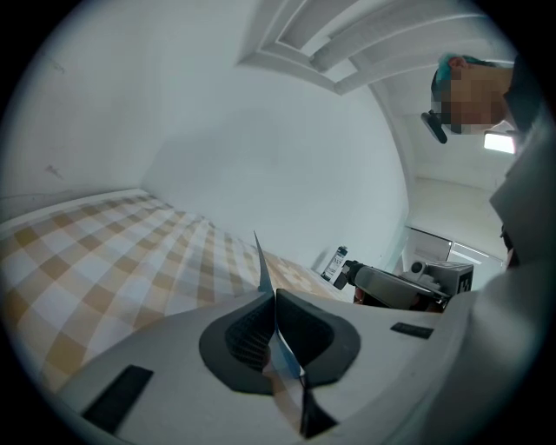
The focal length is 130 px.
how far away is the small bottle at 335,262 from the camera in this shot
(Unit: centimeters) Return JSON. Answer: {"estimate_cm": 82}
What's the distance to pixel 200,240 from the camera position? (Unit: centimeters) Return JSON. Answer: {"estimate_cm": 34}
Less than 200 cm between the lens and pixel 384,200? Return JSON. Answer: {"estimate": true}
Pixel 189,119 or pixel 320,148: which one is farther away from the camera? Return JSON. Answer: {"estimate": "pixel 320,148"}
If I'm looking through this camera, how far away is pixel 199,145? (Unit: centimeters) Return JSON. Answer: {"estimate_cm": 43}
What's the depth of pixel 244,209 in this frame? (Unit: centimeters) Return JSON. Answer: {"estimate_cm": 57}
